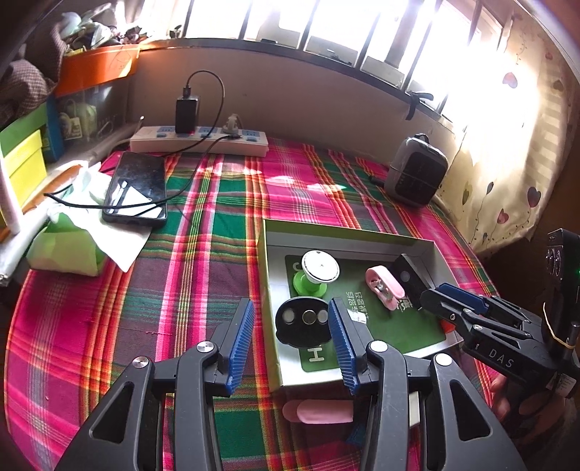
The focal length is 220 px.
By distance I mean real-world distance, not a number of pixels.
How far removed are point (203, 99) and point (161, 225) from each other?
1.238 ft

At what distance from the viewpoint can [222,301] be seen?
17.9 centimetres

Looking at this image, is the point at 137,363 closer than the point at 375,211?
Yes

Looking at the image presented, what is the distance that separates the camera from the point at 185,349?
142 millimetres

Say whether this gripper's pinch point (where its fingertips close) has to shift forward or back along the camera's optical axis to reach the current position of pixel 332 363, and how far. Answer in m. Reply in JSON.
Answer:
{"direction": "forward", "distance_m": 0.032}

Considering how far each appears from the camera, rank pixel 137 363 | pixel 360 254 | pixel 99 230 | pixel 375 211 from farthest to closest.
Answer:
pixel 375 211 > pixel 360 254 > pixel 99 230 > pixel 137 363

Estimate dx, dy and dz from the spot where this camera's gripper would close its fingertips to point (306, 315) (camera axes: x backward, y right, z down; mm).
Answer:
(-32, 13, 17)

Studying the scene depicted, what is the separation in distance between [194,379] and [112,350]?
12.7 centimetres

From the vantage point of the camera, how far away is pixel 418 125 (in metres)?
0.480

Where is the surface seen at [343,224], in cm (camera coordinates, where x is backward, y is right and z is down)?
(-30.0, 7.5, -3.0)

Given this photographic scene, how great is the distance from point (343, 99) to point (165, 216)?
47.1 centimetres

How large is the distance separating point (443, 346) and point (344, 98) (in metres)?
0.530

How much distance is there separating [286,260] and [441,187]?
630mm

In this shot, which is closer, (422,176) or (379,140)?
(422,176)

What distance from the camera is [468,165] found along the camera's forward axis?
0.493m

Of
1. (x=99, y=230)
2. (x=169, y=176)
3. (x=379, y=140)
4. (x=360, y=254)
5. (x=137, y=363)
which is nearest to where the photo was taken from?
(x=137, y=363)

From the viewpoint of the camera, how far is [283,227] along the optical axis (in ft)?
0.716

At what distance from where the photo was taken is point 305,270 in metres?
0.182

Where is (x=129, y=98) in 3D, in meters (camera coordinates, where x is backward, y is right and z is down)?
(-0.354, -0.396, -0.367)

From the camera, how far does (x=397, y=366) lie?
0.210 ft

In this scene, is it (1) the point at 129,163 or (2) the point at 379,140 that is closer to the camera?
(1) the point at 129,163

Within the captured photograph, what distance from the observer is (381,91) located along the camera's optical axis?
421mm

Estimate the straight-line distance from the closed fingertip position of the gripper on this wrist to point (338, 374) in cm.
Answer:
8.3

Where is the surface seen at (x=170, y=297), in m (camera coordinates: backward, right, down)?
(-0.167, -0.100, 0.043)

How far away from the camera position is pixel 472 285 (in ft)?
0.978

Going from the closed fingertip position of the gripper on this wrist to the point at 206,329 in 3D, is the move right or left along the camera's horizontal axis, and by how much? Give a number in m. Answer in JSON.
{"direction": "left", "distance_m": 0.065}

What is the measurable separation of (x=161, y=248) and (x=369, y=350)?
0.201 meters
